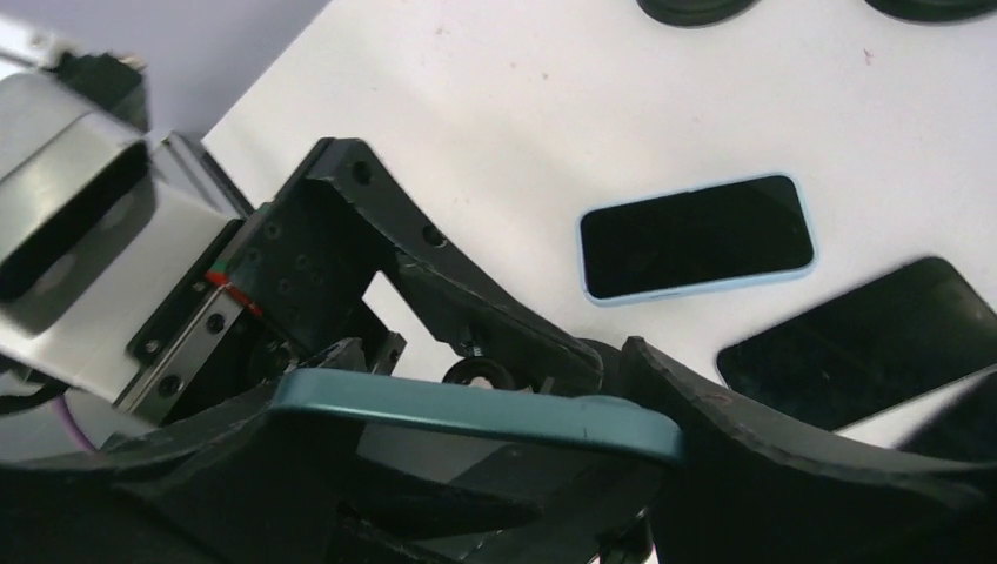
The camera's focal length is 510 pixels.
Q: Should a centred tool travel away from or towards the right side of the frame to grab the phone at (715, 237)?
[A] towards
[B] away from
A: [A] towards
Q: If the camera swivels sideways, in which direction, right or left, does the light blue case at (787, 275) get centred before it is lost?
[A] left
[B] right
A: [B] right
Q: Does the phone lie within pixel columns width / 2 to width?
[A] no
[B] yes
A: [B] yes
Q: If the camera pans steadily, which direction, right or left, makes the light blue case at (787, 275) drop out of view soonest?
[A] left
[B] right
A: [A] left
